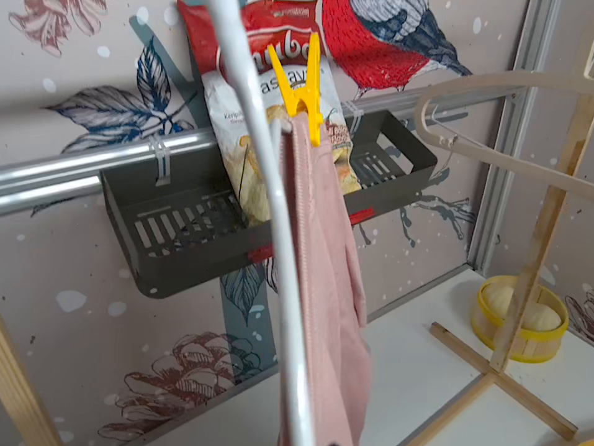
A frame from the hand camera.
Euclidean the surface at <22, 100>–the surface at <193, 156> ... 17.1 cm
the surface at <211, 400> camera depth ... 71.7 cm
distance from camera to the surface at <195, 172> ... 49.1 cm
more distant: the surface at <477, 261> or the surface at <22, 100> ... the surface at <477, 261>
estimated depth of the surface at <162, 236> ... 45.5 cm
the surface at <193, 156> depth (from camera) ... 47.8 cm
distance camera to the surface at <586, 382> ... 72.1 cm
